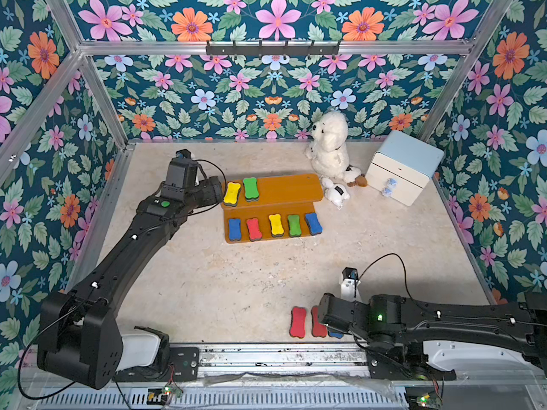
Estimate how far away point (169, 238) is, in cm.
58.4
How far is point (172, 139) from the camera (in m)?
1.268
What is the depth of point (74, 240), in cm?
97.5
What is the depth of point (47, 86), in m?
0.824
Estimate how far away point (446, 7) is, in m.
0.880
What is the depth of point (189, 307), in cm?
84.7
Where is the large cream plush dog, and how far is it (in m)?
(328, 149), 0.990 m
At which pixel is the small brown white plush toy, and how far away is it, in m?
(352, 176), 1.091 m
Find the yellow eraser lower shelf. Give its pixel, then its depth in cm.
(277, 228), 95.8 cm
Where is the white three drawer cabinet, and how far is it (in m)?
(412, 162), 0.967 m
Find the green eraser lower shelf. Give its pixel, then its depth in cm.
(295, 230), 94.7 cm
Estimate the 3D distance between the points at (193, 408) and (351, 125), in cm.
101.3
